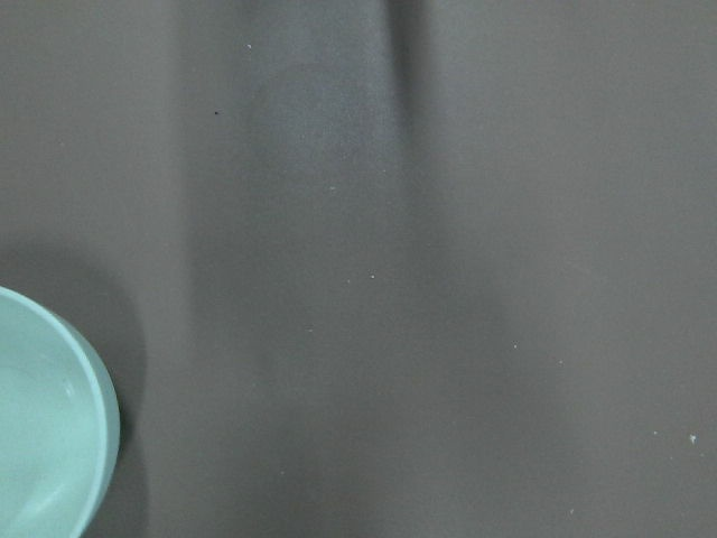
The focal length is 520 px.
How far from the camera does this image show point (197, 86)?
0.950 feet

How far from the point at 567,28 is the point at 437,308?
7.12 inches

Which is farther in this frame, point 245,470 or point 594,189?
point 594,189

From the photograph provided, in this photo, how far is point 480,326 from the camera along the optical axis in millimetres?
272

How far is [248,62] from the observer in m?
0.293

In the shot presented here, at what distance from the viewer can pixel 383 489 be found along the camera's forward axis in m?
0.259

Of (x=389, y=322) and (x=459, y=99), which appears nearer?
(x=389, y=322)

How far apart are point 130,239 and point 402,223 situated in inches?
5.72

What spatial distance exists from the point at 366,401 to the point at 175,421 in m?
0.097

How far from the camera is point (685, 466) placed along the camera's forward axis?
0.864ft

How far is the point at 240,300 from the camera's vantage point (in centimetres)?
27.1

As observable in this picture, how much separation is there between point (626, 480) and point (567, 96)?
0.208 meters

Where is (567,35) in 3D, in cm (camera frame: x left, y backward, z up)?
(-12.0, -29.9, 13.4)

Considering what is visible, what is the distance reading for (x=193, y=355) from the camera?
26.7cm

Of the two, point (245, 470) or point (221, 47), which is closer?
point (245, 470)

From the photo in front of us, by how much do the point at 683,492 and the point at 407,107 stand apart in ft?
0.814

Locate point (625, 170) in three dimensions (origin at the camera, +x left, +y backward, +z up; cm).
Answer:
(-14.7, -28.7, 5.3)

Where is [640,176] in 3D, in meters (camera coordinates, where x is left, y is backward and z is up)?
(-0.155, -0.287, 0.050)

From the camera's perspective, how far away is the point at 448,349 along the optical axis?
27.0 cm

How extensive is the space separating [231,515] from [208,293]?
0.111 meters

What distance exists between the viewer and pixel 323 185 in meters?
0.282
